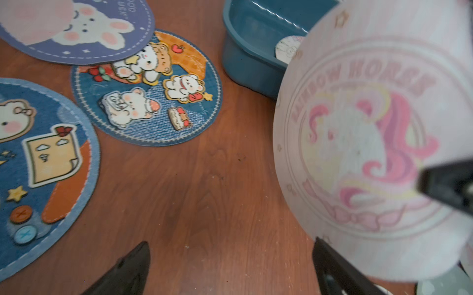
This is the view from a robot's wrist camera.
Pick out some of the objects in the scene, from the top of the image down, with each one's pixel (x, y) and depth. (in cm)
- teal plastic bin: [254, 28]; 32.2 cm
- purple bunny round coaster: [75, 32]; 20.6 cm
- white round coaster: [286, 48]; 32.3 cm
- blue round coaster: [168, 92]; 21.9 cm

